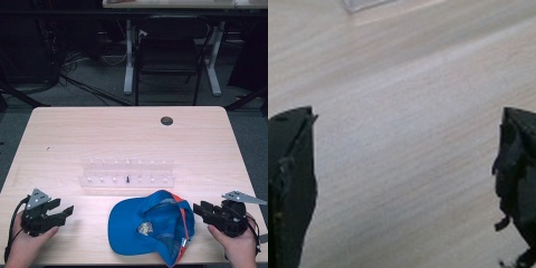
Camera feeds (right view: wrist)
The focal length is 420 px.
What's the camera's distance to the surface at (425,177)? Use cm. roughly 14.4 cm
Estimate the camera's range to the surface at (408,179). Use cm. roughly 14.2 cm
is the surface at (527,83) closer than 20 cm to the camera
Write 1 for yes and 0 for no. 1
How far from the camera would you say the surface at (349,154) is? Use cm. roughly 14.3 cm
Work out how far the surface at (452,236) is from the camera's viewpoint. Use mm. roughly 135 mm
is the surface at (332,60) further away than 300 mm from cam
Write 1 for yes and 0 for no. 0
